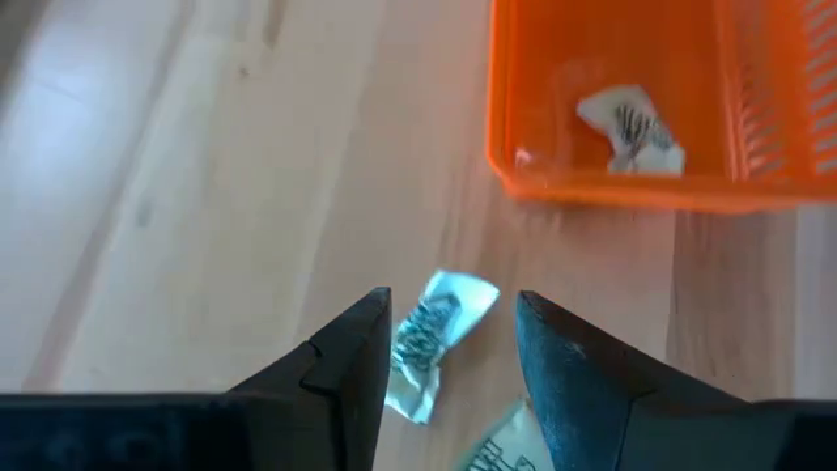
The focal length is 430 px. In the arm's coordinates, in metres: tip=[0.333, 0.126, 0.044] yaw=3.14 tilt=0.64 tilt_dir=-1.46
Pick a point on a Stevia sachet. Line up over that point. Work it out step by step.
Stevia sachet: at (432, 339)
Spot straight below the gripper: (460, 326)
Offset right in the image ≈ -0.010 m
Offset up in the image ≈ -0.004 m
Image right, in the arm's axes = (cos(yaw), sin(yaw)) = (cos(3.14), sin(3.14)) = (-1.000, 0.002)
Image up, in the arm's axes = (-sin(yaw), cos(yaw)) = (-0.002, -1.000)
Move = offset right × image right + offset up × image up = -0.010 × (-1.000, 0.002) + (-0.004) × (-0.002, -1.000) = (0.010, 0.004) m
Target = tip + move = (0.333, 0.126) + (0.010, 0.004) = (0.343, 0.130) m
Length of the move = √(0.010² + 0.004²) = 0.011 m
Lined up already (within 0.02 m)? 0.011 < 0.02, so yes
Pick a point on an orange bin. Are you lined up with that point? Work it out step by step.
Orange bin: at (654, 185)
Spot straight below the gripper: (460, 326)
Offset right in the image ≈ 0.057 m
Offset up in the image ≈ 0.037 m
Image right, in the arm's axes = (cos(yaw), sin(yaw)) = (cos(3.14), sin(3.14)) = (-1.000, 0.002)
Image up, in the arm's axes = (-sin(yaw), cos(yaw)) = (-0.002, -1.000)
Move = offset right × image right + offset up × image up = 0.057 × (-1.000, 0.002) + 0.037 × (-0.002, -1.000) = (-0.057, -0.037) m
Target = tip + move = (0.333, 0.126) + (-0.057, -0.037) = (0.276, 0.089) m
Length of the move = √((-0.057)² + (-0.037)²) = 0.068 m
Lined up (within 0.02 m)? 0.068 ≥ 0.02, so no
